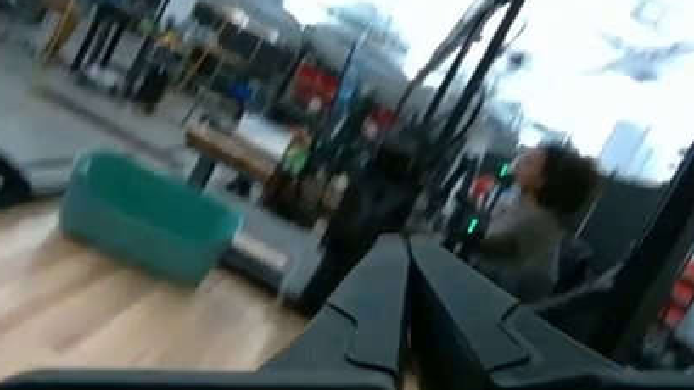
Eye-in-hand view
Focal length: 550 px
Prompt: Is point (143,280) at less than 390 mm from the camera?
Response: no

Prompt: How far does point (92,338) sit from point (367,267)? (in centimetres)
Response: around 46.4 cm

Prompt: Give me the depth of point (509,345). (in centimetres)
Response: around 6.3 cm

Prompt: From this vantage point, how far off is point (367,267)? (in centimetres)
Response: around 8.8 cm

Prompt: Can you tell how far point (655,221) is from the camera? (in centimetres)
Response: around 73.0 cm

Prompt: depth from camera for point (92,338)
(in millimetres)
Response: around 480 mm

